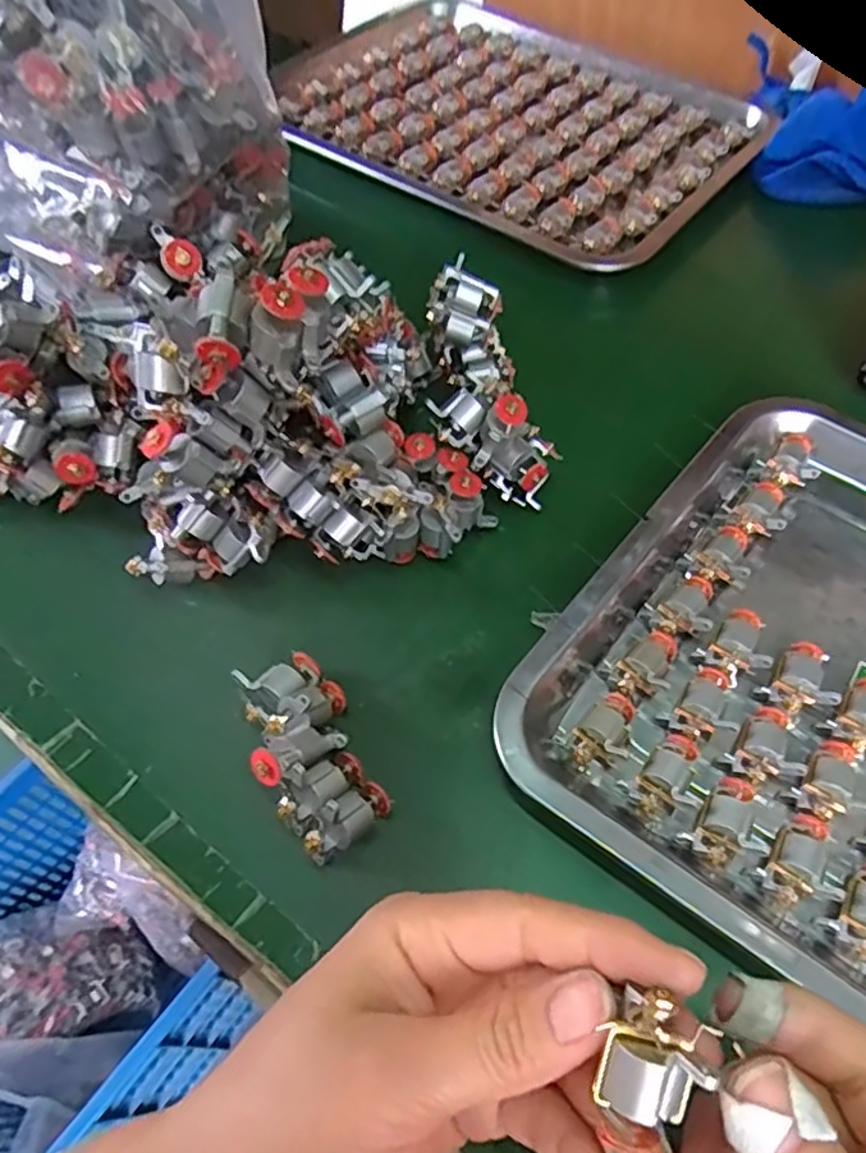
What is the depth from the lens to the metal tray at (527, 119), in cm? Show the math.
Opposite edges: (296, 59), (705, 205)
Physical size across the view ≈ 32.4 cm
Apparent size = √((705 − 296)² + (205 − 59)²) = 434 px
Focal length ≈ 730 px
Depth = focal length × physical size ÷ apparent size = 730 × 32.4 ÷ 434 = 54.5 cm
